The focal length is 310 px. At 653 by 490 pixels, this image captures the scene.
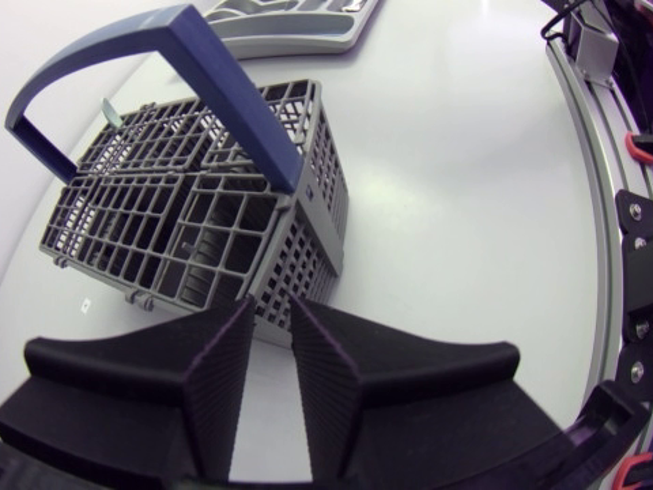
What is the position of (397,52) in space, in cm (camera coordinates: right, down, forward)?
(10.6, -25.1, 34.8)

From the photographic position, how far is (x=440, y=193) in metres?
0.25

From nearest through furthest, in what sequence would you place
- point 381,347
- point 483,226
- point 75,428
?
point 75,428 → point 381,347 → point 483,226

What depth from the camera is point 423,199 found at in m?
0.25

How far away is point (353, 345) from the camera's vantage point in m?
0.06

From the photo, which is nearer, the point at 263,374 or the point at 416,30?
the point at 263,374

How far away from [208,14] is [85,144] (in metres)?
0.39

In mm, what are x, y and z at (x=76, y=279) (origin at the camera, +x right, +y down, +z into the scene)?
(-326, 54, 310)

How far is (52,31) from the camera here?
340 mm

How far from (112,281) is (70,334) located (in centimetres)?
25.5

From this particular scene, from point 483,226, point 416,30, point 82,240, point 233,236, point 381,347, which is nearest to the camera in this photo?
point 381,347

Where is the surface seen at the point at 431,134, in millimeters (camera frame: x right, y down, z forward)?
(107, -105, 278)

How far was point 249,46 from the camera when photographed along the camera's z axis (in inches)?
15.35

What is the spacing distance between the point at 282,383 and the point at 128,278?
134 millimetres

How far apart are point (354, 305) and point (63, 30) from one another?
796 mm

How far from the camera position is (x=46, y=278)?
329 mm

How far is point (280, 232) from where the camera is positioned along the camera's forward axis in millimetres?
131

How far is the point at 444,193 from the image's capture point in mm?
250

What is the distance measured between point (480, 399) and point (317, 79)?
394 mm

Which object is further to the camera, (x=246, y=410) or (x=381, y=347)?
(x=246, y=410)

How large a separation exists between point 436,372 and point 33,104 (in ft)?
2.51

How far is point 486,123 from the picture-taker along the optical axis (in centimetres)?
26.9

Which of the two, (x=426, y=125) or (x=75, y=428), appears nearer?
(x=75, y=428)
